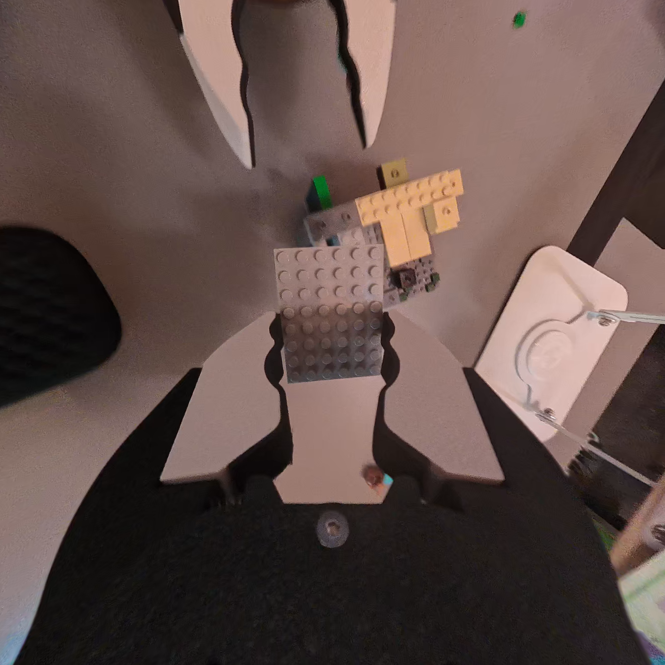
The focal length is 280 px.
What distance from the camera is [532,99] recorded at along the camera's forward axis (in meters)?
0.28

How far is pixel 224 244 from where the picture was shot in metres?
0.25

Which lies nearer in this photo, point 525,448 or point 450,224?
point 525,448

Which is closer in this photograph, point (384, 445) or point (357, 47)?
point (384, 445)

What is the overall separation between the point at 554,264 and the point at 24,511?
1.985ft

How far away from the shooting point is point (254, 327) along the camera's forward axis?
0.11 meters

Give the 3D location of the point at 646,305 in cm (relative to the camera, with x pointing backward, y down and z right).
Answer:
(-36.5, -3.6, 41.1)

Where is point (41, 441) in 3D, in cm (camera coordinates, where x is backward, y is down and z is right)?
(-25.7, 10.0, -26.8)

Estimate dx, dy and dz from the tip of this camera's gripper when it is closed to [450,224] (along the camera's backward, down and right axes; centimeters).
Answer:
(-4.0, -6.3, 7.8)

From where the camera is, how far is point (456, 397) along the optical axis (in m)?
0.08

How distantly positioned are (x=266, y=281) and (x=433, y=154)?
202 millimetres

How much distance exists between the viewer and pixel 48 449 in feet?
0.85

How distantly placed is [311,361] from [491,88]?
12.74 inches

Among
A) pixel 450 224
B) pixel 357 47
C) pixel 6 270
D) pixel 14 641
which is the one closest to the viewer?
pixel 357 47

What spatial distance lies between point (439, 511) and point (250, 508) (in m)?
0.04

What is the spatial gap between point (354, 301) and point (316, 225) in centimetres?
6.9

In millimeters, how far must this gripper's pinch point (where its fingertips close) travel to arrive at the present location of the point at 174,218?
187

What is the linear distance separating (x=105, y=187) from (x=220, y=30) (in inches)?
6.61

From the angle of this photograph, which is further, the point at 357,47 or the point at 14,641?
the point at 14,641

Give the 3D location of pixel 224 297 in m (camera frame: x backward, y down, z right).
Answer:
(-0.260, -0.033, -0.101)

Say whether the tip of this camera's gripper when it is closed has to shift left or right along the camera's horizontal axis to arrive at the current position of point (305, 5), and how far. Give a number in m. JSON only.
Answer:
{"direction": "left", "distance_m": 0.022}

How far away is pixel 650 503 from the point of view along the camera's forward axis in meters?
0.20

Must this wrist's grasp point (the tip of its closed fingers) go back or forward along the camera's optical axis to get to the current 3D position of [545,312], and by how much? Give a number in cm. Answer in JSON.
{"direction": "forward", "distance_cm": 18.7}

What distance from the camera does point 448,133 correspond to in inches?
10.53

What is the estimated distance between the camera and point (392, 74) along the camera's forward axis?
247 mm

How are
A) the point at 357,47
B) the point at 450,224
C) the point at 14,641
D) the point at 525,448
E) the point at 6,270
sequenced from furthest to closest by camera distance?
the point at 14,641, the point at 6,270, the point at 450,224, the point at 357,47, the point at 525,448

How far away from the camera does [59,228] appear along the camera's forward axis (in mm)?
224
